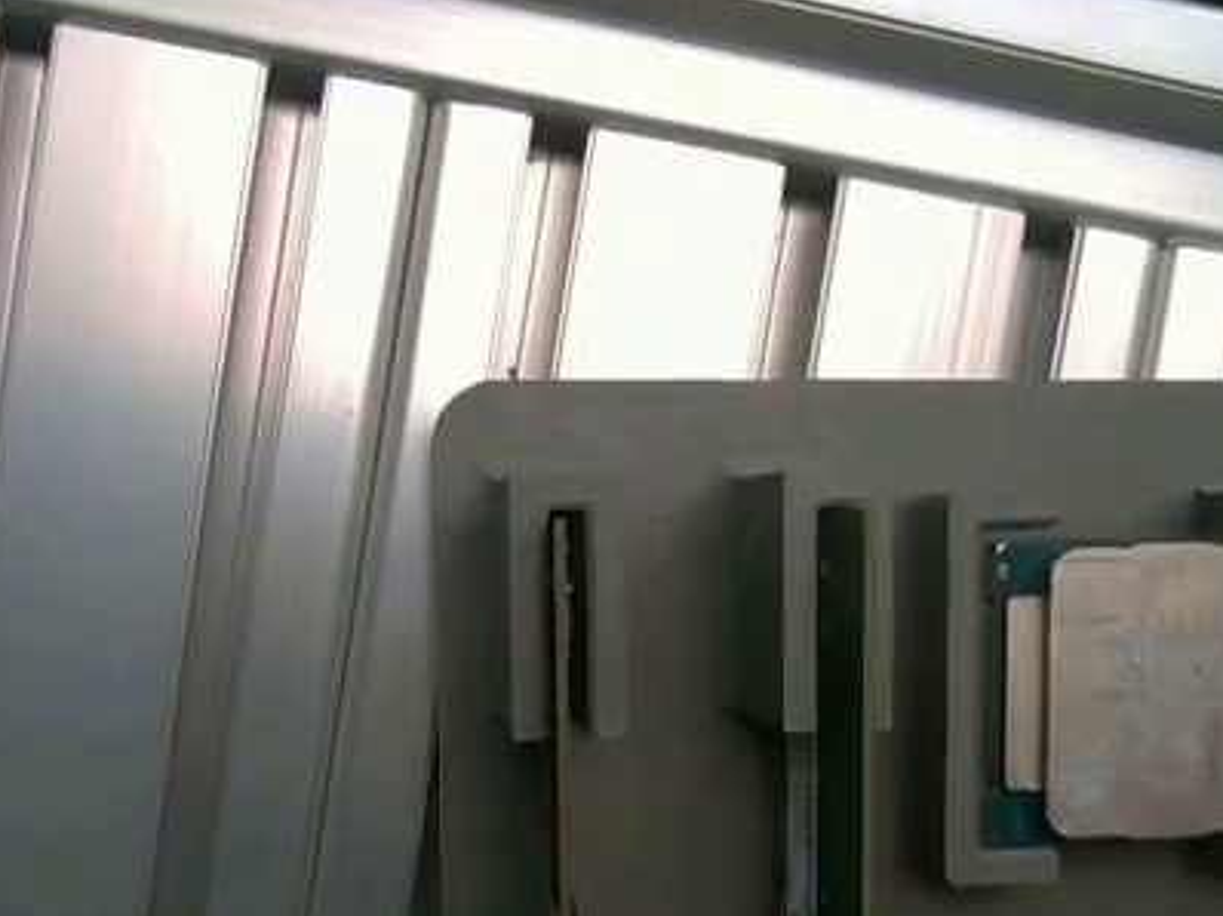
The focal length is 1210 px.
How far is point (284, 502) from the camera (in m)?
0.185
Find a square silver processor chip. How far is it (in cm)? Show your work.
Pixel: (1178, 653)
Opposite edges: (1179, 545), (1179, 837)
Apparent size = 837 - 545 = 292 px
Physical size ≈ 4.3 cm
Depth = focal length × physical size / apparent size = 1210 × 4.3 / 292 = 17.8 cm
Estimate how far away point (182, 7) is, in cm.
17.9
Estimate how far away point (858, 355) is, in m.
0.190
